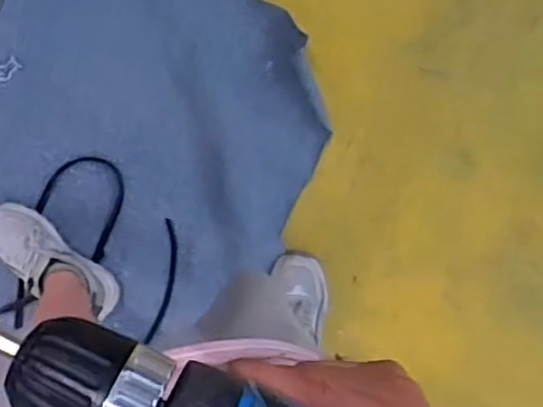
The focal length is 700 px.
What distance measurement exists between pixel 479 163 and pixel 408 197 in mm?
139

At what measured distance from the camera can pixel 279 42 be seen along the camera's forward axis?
1.201 meters

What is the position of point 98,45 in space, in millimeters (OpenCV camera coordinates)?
(-305, -277, 1222)

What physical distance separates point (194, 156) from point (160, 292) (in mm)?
259

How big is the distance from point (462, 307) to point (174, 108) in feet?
2.094

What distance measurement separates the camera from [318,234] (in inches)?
52.87

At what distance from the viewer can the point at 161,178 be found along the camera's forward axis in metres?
1.271

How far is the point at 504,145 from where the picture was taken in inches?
49.16

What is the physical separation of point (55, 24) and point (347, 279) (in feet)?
2.320

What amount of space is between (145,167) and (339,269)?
1.371 ft

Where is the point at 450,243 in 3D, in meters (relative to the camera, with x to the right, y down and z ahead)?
(0.326, 0.074, 1.282)

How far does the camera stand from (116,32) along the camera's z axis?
1.218m

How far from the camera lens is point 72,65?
122.8cm

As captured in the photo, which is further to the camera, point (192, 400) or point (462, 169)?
point (462, 169)

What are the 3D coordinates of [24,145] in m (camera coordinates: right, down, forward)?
(-0.445, -0.105, 1.251)

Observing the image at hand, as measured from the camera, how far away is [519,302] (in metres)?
1.296

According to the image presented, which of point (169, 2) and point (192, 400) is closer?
point (192, 400)

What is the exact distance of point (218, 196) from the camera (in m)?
1.268

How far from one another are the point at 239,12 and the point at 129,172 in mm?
346

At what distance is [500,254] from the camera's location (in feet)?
4.202

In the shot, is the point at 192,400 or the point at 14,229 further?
the point at 14,229
